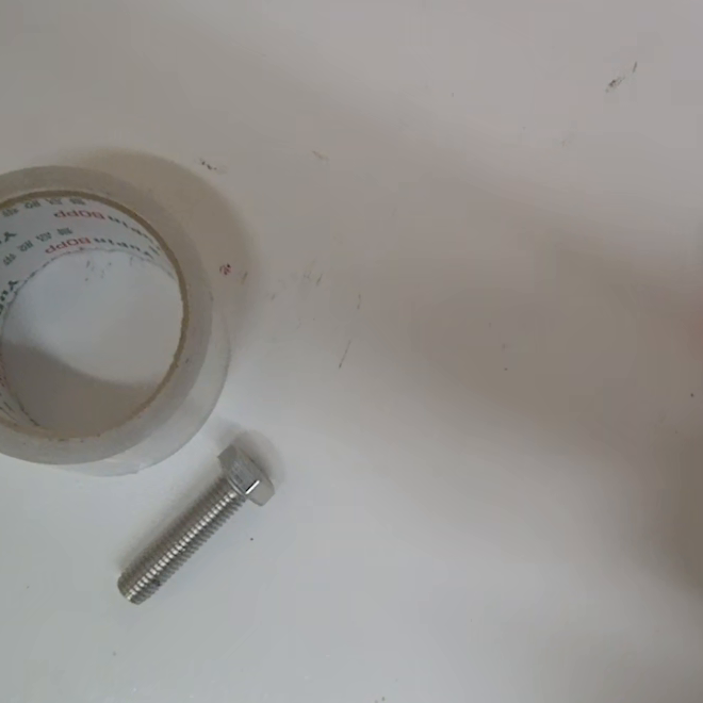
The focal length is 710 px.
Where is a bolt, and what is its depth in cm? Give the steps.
Location: (244, 484)
Opposite edges: (142, 601), (256, 463)
Apparent size = √((256 − 142)² + (601 − 463)²) = 179 px
True size ≈ 6.5 cm
Distance = focal length × true size ÷ apparent size = 710 × 6.5 ÷ 179 = 25.8 cm
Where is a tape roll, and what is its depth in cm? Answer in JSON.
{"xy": [52, 363], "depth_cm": 27.6}
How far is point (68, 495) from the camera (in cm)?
27.2
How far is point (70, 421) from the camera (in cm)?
27.5
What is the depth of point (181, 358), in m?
0.241
